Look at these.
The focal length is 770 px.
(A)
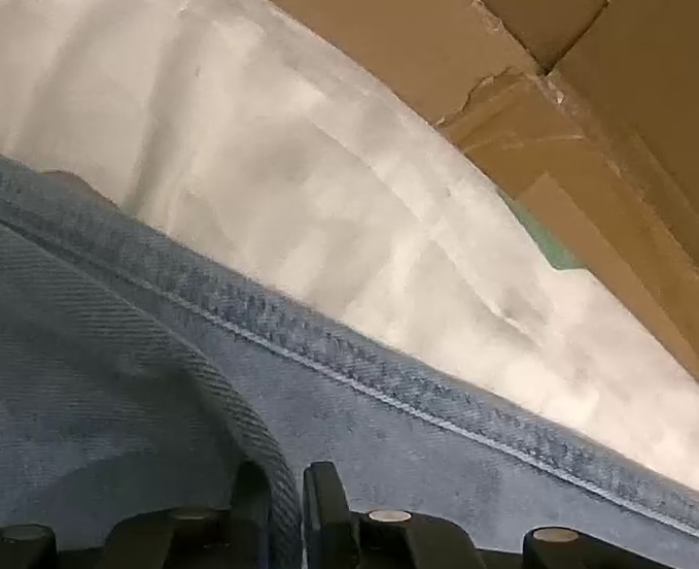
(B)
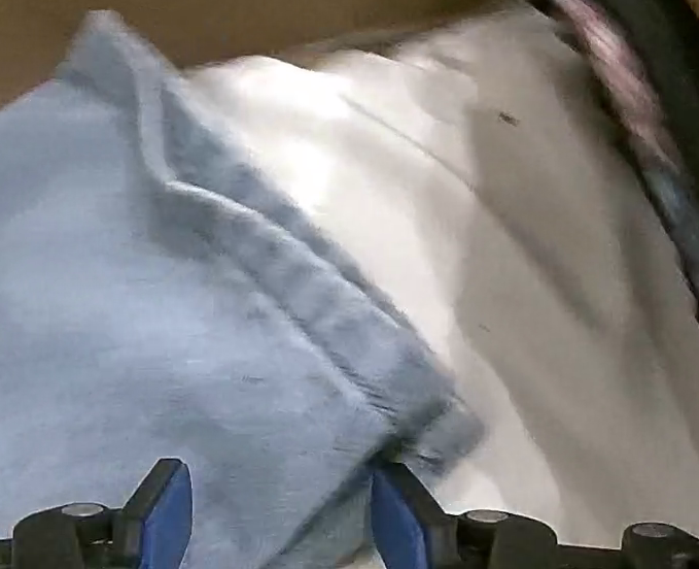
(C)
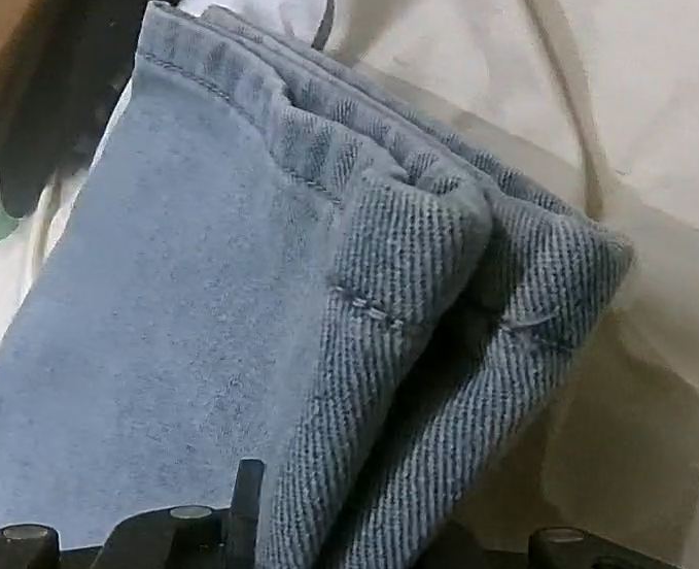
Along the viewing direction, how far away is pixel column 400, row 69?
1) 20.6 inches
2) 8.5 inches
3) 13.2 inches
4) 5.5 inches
2
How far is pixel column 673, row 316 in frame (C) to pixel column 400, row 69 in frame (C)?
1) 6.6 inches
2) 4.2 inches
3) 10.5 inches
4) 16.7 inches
2
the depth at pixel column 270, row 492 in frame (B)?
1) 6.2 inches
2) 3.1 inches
1
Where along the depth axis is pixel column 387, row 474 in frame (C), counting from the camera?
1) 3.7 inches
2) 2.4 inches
1
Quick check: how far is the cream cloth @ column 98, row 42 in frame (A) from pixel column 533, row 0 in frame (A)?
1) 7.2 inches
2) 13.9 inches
1
